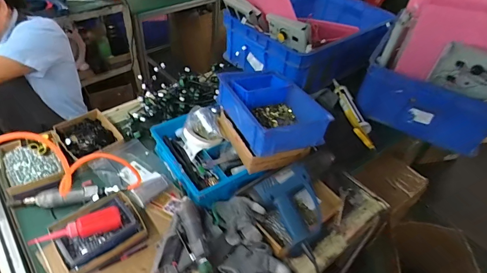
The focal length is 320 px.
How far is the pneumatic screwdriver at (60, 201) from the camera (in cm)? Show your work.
Edge pixels: (8, 204), (119, 188)
Actual span across the line of sight ≈ 27.1 cm
Span in pixels = sqrt((119 - 8)^2 + (204 - 188)^2) = 112 px
Distance = focal length * actual span / span in pixels = 320 * 27.1 / 112 = 77.4 cm
